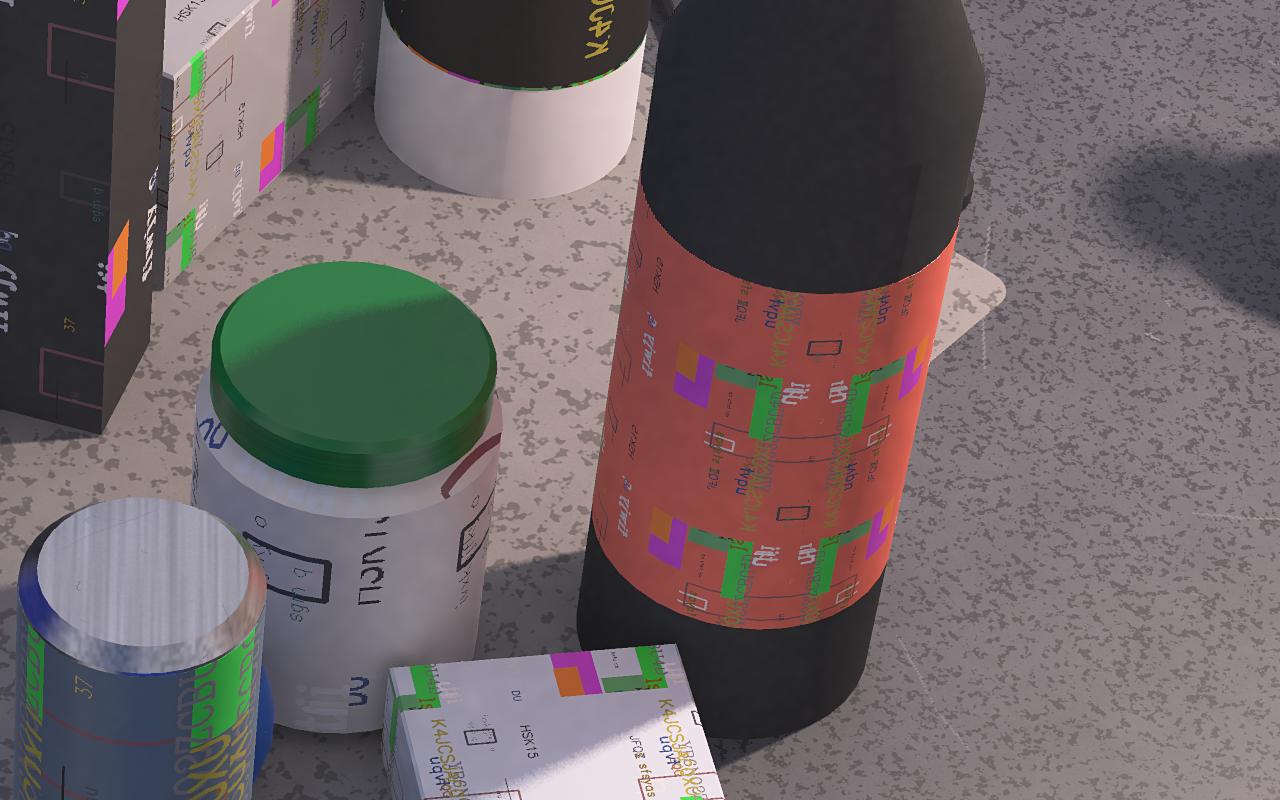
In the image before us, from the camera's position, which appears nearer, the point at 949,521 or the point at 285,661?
the point at 285,661

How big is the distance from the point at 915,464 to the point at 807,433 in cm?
15.8

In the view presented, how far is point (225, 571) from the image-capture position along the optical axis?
3.044 feet

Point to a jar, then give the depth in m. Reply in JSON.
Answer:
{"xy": [353, 477], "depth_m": 1.016}

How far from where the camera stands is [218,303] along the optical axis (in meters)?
1.192

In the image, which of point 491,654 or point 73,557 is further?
point 491,654

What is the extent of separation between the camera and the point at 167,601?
3.016ft

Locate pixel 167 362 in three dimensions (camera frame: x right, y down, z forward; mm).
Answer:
(-128, -10, 1172)

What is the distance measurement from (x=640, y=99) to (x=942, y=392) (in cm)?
14.5

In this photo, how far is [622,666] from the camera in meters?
1.064

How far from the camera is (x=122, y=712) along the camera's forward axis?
91.6 cm

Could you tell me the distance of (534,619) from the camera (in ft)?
3.661

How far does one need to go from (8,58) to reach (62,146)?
0.028 metres

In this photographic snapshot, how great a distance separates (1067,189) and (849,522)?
250 mm

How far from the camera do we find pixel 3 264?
1.116 meters

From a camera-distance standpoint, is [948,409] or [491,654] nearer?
[491,654]

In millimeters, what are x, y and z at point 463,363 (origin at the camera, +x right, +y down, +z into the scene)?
(-42, -9, 1035)

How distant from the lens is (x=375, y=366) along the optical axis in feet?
3.382
